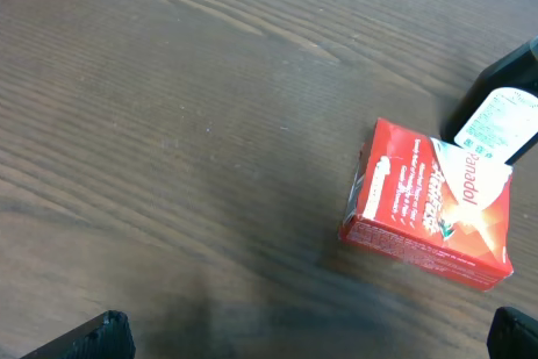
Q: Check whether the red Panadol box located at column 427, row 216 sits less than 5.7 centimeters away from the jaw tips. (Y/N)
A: N
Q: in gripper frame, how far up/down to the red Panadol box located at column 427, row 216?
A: down: 2.3 centimeters
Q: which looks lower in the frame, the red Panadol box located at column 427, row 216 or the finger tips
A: the finger tips
